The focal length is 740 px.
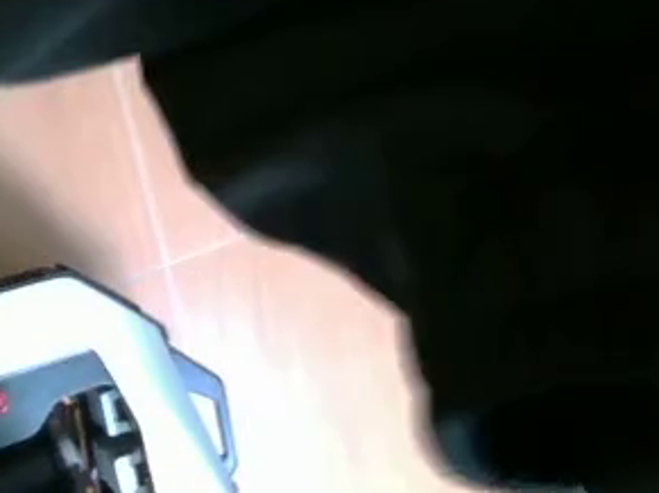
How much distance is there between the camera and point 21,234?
104.0cm

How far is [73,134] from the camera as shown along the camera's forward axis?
1.08 m

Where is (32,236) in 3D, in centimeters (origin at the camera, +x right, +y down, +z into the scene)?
(-44.4, -1.8, 105.2)

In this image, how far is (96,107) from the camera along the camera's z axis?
109.7cm

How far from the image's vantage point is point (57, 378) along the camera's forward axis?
2.745 ft

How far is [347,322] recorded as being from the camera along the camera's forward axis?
1446 mm

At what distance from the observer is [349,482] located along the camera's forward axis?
4.893ft

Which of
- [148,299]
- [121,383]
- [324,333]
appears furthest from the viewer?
[324,333]

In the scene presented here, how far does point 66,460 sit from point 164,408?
148mm

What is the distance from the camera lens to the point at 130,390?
0.89 meters

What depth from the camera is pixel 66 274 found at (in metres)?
0.83

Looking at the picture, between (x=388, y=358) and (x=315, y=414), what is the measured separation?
0.20 m

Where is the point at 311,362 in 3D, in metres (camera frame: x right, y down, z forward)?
(-0.038, 0.221, 1.401)

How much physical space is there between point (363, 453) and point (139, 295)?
2.003ft

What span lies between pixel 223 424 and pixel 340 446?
0.51 m

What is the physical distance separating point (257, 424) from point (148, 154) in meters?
0.53

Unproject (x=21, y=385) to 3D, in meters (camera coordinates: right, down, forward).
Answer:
(-0.360, 0.162, 0.810)

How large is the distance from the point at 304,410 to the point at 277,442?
80 millimetres

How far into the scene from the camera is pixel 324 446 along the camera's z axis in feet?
4.73

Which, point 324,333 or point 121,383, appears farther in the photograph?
point 324,333

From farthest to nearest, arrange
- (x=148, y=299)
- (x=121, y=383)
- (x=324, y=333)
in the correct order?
(x=324, y=333)
(x=148, y=299)
(x=121, y=383)
